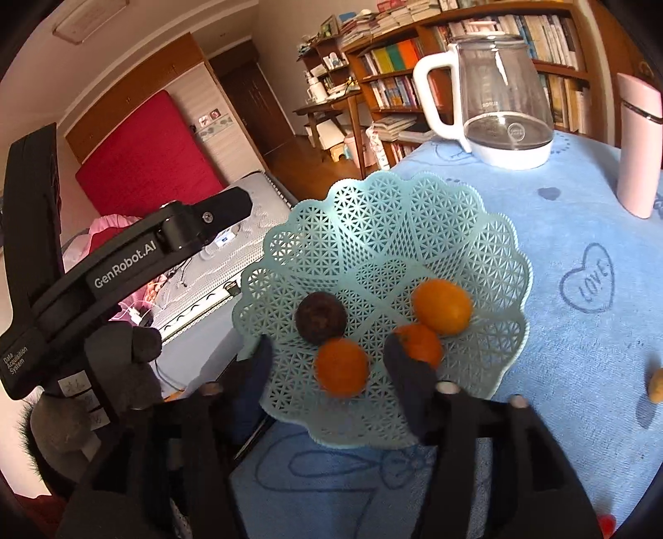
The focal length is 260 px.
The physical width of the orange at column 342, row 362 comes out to three centimetres.
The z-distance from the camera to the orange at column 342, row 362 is fifteen centimetres.
